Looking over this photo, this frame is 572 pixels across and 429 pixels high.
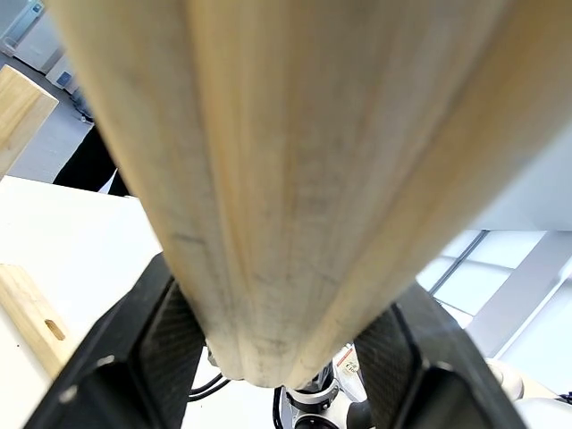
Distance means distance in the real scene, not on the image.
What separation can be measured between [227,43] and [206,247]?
3.0 cm

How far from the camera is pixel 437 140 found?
3.3 cm

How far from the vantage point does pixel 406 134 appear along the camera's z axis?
0.106ft

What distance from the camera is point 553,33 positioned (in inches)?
1.05

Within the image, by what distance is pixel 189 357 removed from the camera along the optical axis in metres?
0.07

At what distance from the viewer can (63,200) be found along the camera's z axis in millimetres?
583

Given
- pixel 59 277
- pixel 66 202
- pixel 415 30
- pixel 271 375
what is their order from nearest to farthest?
pixel 415 30 < pixel 271 375 < pixel 59 277 < pixel 66 202

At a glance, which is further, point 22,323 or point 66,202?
point 66,202

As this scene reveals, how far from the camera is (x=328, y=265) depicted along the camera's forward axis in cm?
4.7

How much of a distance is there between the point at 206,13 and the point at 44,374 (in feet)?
1.28

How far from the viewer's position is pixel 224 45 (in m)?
0.03

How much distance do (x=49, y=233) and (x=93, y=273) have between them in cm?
10.5

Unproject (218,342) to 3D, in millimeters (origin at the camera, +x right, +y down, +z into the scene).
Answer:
(-19, 33, 78)

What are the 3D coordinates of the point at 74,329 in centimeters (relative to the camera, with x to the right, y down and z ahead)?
(-27.4, 13.1, 35.1)

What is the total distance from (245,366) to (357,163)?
0.260 ft

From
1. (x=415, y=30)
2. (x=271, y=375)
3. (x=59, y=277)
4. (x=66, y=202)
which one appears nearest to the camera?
(x=415, y=30)

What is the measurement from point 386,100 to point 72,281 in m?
0.52

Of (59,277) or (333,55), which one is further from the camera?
(59,277)

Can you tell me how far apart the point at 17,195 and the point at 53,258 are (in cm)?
16.8

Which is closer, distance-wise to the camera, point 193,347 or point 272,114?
point 272,114

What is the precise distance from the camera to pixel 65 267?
16.83 inches

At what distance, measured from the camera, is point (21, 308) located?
0.971 feet

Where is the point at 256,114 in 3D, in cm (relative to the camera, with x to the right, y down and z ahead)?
(-0.3, -1.3, 3.1)
